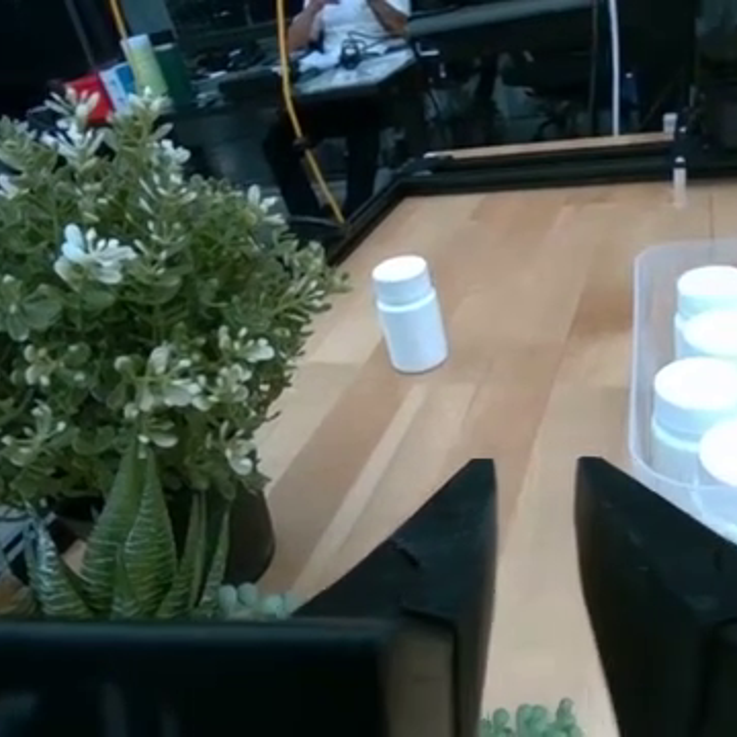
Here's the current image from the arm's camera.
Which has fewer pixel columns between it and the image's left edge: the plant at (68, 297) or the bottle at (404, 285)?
the plant
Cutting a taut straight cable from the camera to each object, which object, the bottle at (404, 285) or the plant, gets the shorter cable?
the plant
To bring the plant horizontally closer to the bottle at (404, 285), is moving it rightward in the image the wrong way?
no
